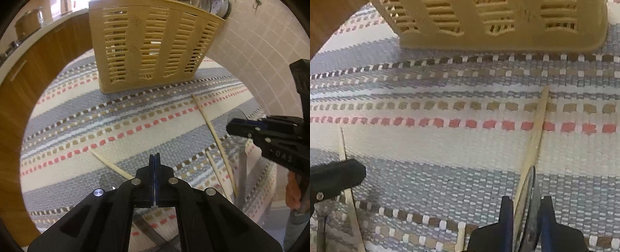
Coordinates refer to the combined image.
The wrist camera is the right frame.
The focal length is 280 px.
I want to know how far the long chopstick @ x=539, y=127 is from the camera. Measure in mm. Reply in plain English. The long chopstick @ x=539, y=127 appears at a camera distance of 172 mm.
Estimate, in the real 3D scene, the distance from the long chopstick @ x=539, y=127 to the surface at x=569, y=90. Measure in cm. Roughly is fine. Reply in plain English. The estimated distance from the surface at x=569, y=90 to the long chopstick @ x=539, y=127 is 3 cm.
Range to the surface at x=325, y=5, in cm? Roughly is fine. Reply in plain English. Looking through the camera, the surface at x=325, y=5 is about 58 cm away.
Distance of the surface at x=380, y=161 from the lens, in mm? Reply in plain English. The camera sees the surface at x=380, y=161 at a depth of 209 mm.
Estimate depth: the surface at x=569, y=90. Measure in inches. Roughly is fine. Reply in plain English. Along the camera's viewing axis, the surface at x=569, y=90 is 7 in out.
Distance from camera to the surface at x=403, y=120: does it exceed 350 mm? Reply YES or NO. NO.
